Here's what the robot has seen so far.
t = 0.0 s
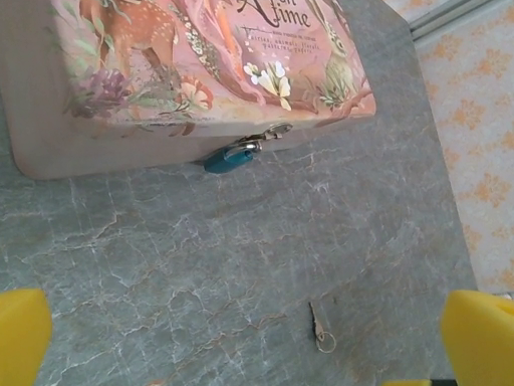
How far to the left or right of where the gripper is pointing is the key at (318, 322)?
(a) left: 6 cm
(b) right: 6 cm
(b) right: 6 cm

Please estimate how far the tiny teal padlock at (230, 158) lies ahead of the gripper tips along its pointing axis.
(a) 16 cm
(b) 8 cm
(a) 16 cm

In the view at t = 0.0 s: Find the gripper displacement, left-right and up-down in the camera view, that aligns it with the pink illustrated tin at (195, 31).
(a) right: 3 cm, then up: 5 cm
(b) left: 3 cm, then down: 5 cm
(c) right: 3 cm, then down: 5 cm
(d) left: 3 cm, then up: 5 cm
(d) left: 3 cm, then up: 5 cm

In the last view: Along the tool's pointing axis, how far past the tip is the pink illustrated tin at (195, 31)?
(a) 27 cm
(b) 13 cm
(b) 13 cm

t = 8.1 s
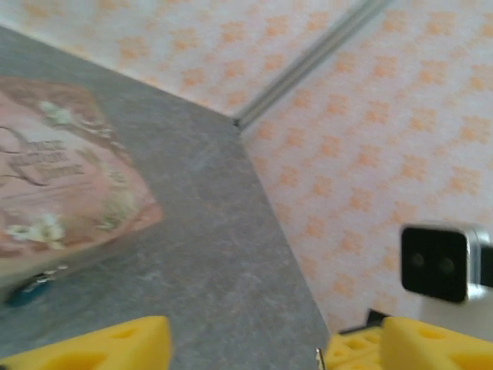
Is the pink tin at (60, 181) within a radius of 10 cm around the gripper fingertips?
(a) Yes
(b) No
(b) No

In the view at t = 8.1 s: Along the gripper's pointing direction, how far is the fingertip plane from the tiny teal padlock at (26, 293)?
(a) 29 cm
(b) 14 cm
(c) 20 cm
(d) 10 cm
(b) 14 cm

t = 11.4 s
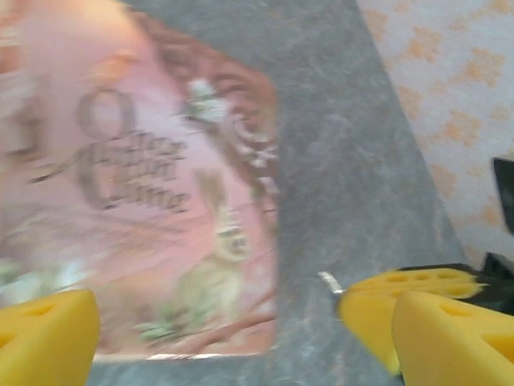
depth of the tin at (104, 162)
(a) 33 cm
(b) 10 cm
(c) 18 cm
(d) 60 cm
(c) 18 cm

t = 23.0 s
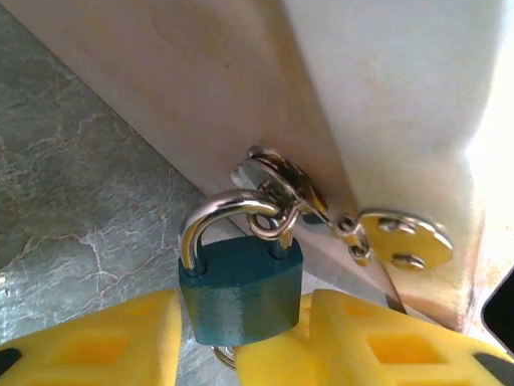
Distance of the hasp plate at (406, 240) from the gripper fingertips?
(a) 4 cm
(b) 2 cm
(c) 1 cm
(a) 4 cm

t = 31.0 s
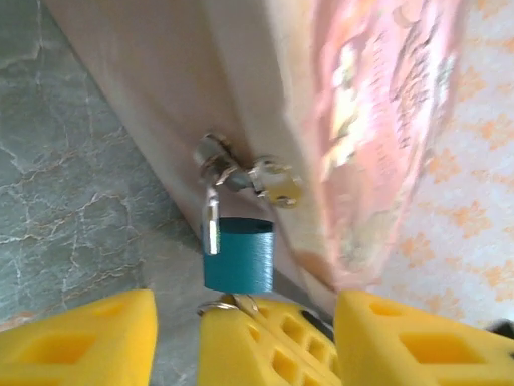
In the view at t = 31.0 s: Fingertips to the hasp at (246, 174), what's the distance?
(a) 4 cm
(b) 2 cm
(a) 4 cm

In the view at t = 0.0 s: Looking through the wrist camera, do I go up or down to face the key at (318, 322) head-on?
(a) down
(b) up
(a) down

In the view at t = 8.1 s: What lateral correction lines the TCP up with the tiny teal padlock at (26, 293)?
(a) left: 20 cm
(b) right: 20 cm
(a) left: 20 cm

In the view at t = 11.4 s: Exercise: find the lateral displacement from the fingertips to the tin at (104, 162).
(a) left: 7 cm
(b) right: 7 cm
(a) left: 7 cm

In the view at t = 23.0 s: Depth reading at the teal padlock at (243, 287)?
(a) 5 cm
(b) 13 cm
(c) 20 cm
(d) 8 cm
(d) 8 cm

